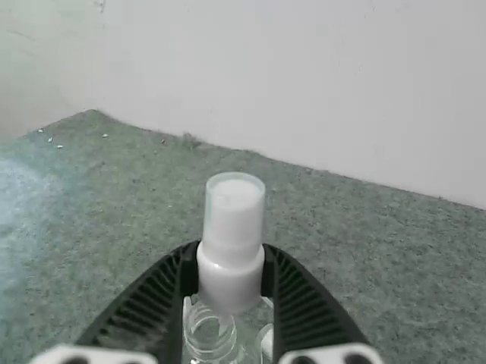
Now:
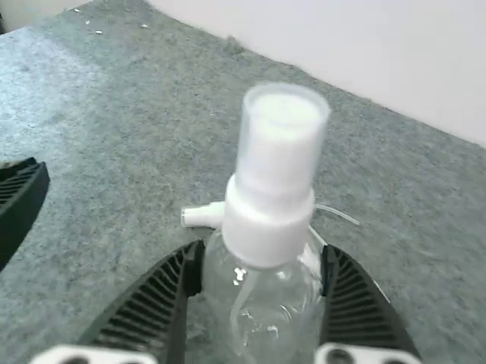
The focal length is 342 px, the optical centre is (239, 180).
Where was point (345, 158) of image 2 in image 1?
[311, 229]
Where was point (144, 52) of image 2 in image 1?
[103, 158]
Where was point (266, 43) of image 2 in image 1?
[220, 134]
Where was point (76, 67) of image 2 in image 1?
[33, 181]
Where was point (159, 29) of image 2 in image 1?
[119, 136]
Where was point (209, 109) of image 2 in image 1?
[166, 202]
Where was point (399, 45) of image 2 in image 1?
[339, 116]
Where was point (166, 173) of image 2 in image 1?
[119, 274]
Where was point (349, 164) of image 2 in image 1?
[316, 236]
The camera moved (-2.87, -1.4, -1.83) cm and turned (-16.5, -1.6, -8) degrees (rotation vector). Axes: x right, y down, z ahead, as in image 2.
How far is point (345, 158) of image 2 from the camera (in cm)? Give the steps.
Same point in image 1: (311, 229)
Lens distortion: small
With the camera's turn undone = (311, 229) rotated by (16.5, 1.6, 8) degrees = (320, 140)
Shift in x = 320 - 345 = -25 px
Pixels from centre = 320 - 239 = 81 px
Depth = (focal length * move right - pixels from centre * move ahead) / shift = (342 * (-2.87) - 81 * (-1.83)) / (-25) = (-981.54 - (-148.23)) / (-25) = -833.31 / (-25) = 33.3 cm
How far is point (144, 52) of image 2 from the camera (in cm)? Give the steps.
Same point in image 1: (103, 158)
Lens distortion: small
With the camera's turn undone = (103, 158) rotated by (16.5, 1.6, 8) degrees = (117, 36)
Shift in x = 117 - 144 = -27 px
Pixels from centre = 117 - 239 = -122 px
Depth = (focal length * move right - pixels from centre * move ahead) / shift = (342 * (-2.87) - (-122) * (-1.83)) / (-27) = (-981.54 - 223.26) / (-27) = -1204.8 / (-27) = 44.6 cm
